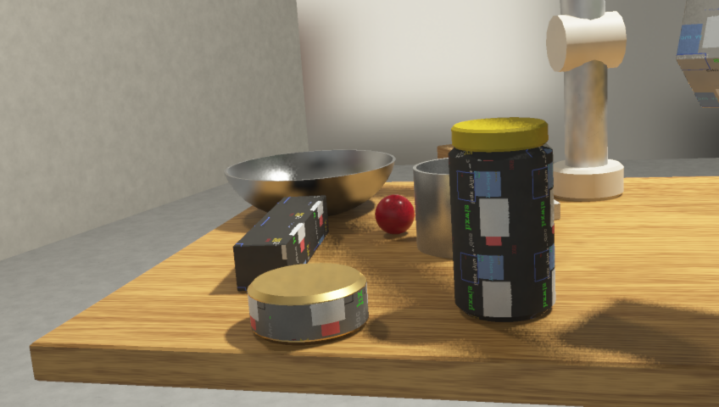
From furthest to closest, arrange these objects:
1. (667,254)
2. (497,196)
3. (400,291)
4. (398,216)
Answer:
(398,216), (667,254), (400,291), (497,196)

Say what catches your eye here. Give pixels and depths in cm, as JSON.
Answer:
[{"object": "box", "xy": [281, 238], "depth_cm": 70.4}, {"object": "bowl", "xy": [312, 167], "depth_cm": 106.1}]

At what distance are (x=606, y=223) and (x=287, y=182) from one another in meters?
0.324

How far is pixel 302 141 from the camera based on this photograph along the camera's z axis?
6.062m

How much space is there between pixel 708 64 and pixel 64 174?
12.845 ft

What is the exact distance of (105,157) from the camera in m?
4.332

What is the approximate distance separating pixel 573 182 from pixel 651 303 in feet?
1.104

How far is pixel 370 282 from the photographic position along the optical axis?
69.9 cm

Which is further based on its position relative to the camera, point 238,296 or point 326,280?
point 238,296

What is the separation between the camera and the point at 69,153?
13.493 ft

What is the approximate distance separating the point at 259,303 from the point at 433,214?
22.8cm

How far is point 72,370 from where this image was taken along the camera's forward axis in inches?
24.00

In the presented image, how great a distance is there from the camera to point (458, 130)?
57.9 cm

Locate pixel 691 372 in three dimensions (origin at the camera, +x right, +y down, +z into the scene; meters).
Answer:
(0.196, 0.100, 0.501)

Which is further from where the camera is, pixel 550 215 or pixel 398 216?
pixel 398 216

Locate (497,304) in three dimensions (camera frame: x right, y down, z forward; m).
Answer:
(0.095, 0.070, 0.583)

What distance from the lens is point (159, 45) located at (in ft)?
15.316

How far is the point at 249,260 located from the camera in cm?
69.3
